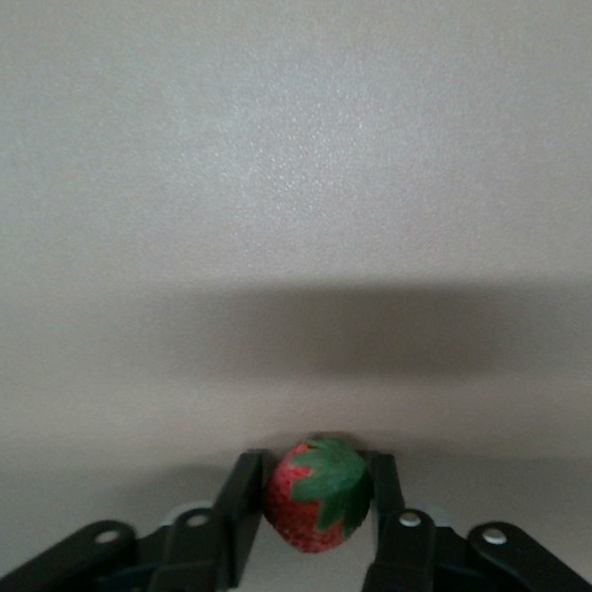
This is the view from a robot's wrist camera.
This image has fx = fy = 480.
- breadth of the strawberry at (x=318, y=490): 3.2 cm
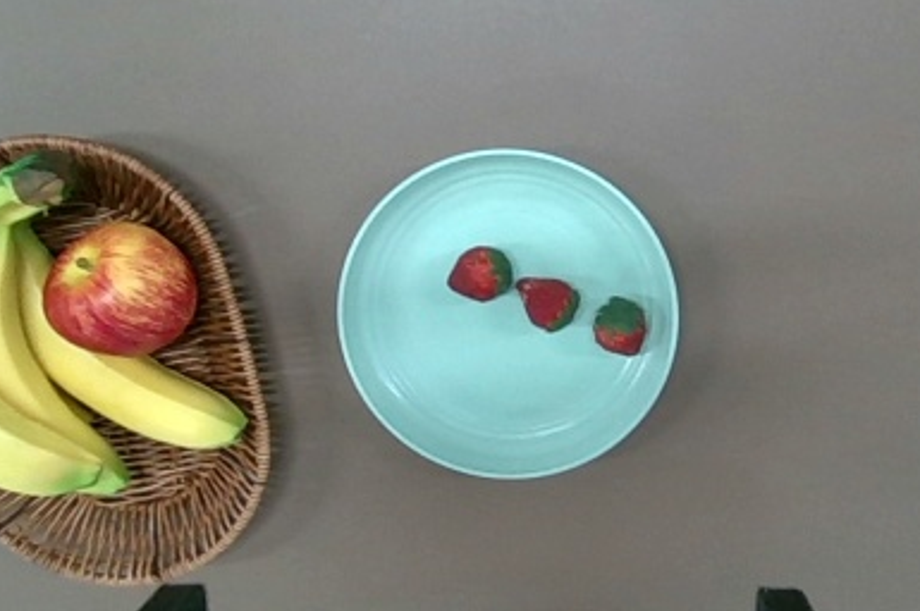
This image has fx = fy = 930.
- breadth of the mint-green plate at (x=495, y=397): 19.7 cm
